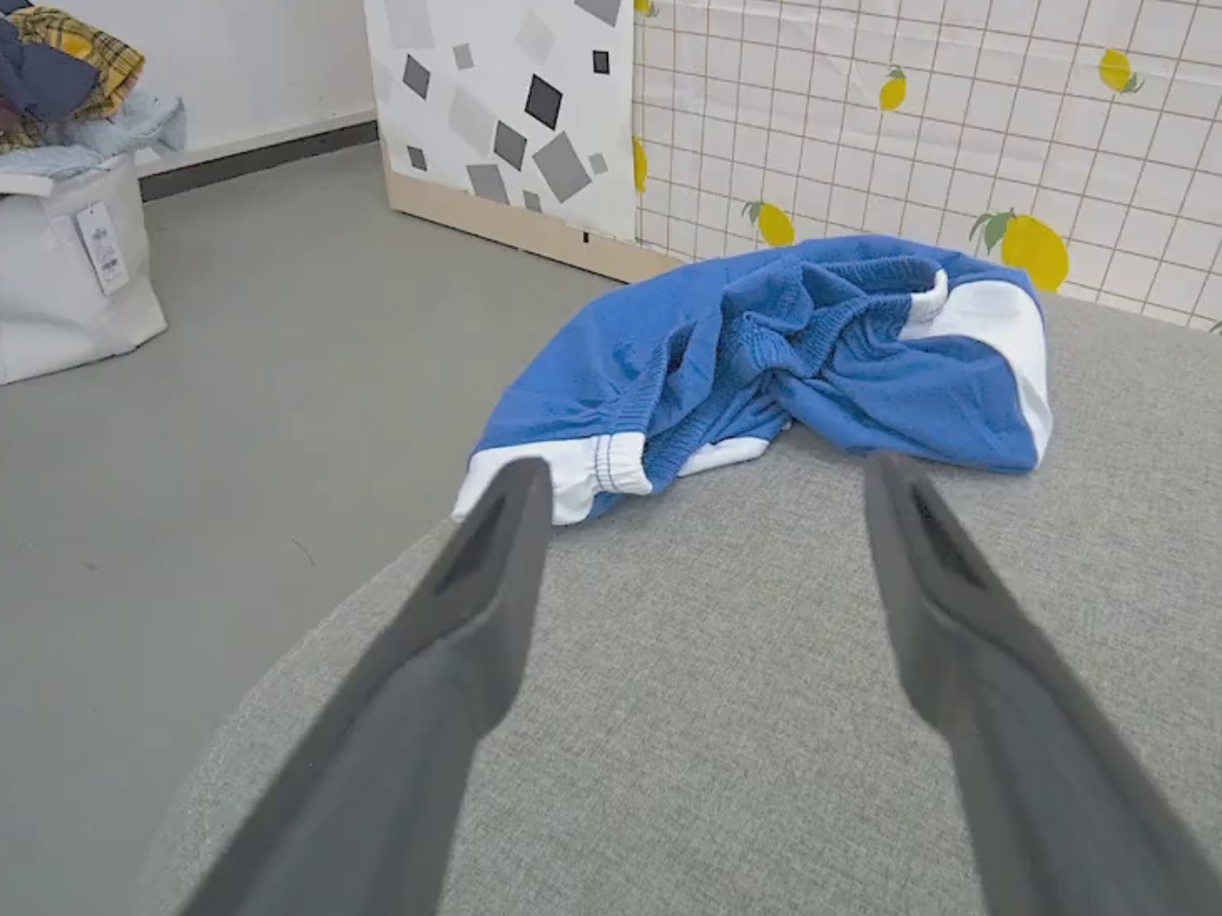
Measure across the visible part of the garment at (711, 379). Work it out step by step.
Actual span ≈ 21.7 cm
Endpoints: (498, 404), (1043, 341)
Span in pixels = √((1043 - 498)² + (404 - 341)²) = 549 px
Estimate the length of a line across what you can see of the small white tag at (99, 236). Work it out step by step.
Actual span ≈ 10.6 cm
Endpoints: (90, 208), (116, 289)
Span in pixels = √((116 - 90)² + (289 - 208)²) = 85 px
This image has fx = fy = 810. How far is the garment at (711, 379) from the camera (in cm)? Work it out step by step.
Depth = focal length × actual span / span in pixels = 810 × 21.7 / 549 = 32.0 cm
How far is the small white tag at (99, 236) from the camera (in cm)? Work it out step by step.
Depth = focal length × actual span / span in pixels = 810 × 10.6 / 85 = 101.0 cm
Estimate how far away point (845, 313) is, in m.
0.336
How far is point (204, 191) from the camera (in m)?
1.668
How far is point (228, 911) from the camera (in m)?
0.055
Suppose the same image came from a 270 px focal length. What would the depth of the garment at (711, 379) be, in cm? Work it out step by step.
Depth = focal length × actual span / span in pixels = 270 × 21.7 / 549 = 10.7 cm
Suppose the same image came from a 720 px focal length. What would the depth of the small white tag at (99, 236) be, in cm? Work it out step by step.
Depth = focal length × actual span / span in pixels = 720 × 10.6 / 85 = 89.8 cm
